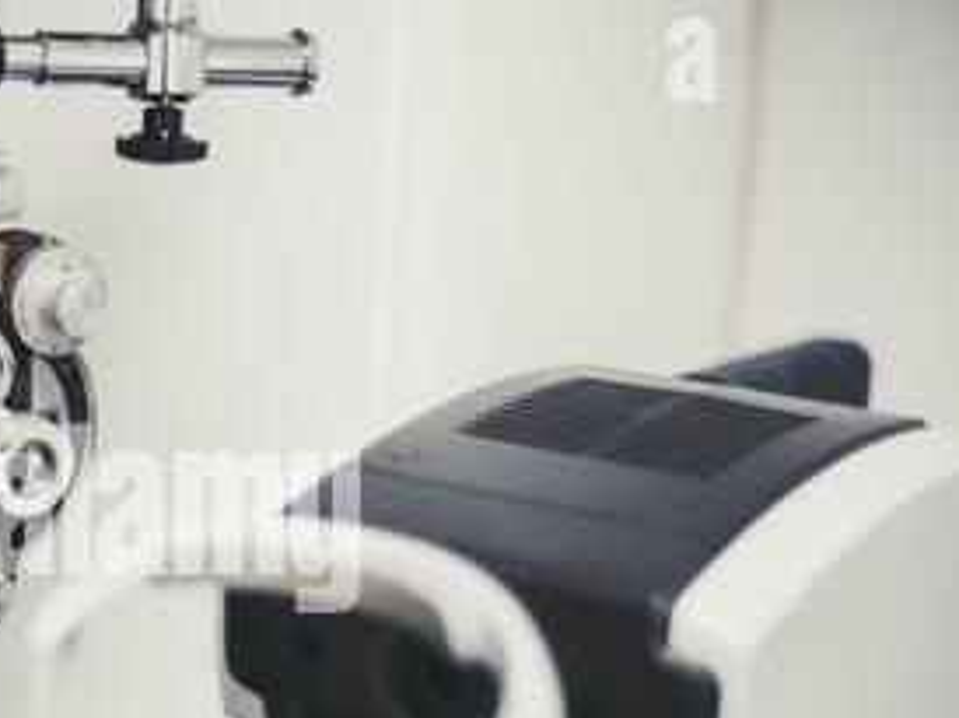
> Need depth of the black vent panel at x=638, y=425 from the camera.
Its depth is about 1232 millimeters.
